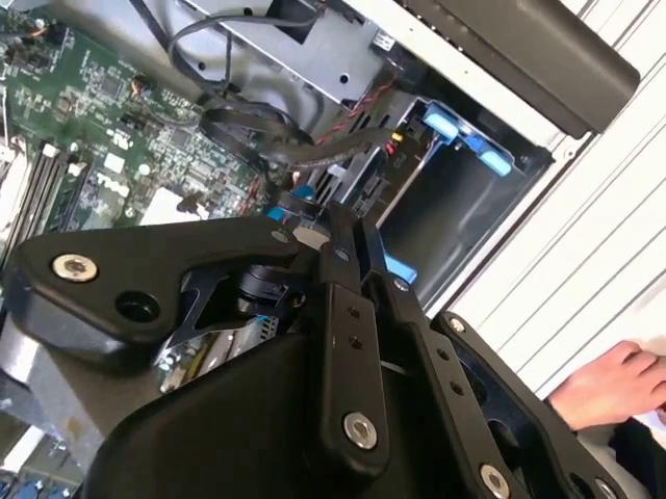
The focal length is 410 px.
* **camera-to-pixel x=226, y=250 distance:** 96 mm
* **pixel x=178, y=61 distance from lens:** 309 mm
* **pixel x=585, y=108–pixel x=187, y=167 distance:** 274 mm
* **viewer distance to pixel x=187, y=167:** 332 mm
